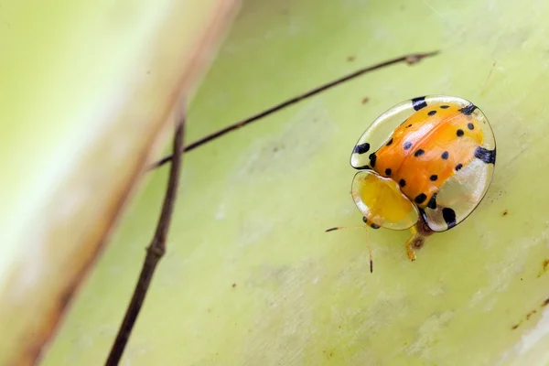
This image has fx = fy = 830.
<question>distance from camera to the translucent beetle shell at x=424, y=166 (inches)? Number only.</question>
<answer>2.0</answer>
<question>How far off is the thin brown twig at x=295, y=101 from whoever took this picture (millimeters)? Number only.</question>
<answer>57</answer>
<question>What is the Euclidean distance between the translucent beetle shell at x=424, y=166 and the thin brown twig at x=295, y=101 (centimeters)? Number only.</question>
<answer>1.1</answer>
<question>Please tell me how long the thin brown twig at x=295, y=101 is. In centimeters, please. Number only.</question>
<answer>2.1</answer>
